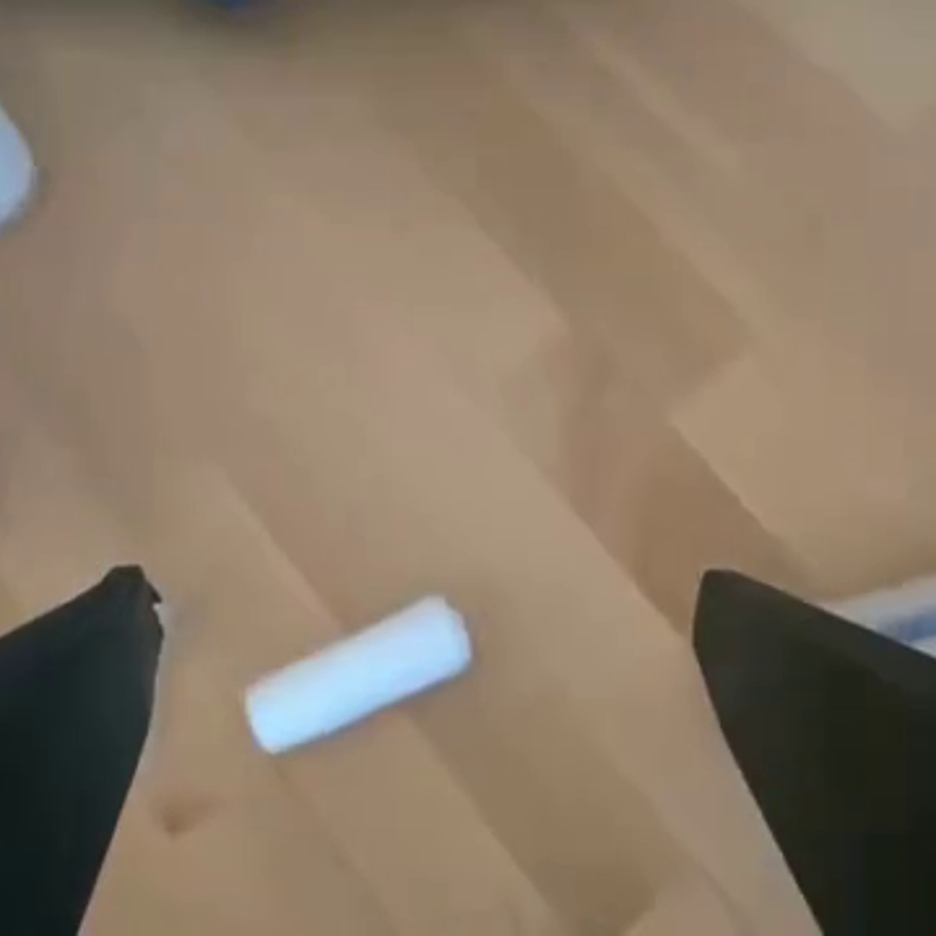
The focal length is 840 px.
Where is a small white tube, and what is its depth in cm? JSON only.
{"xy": [357, 672], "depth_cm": 28.4}
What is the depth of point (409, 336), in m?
0.328
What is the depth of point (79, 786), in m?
0.080
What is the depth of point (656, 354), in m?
0.311
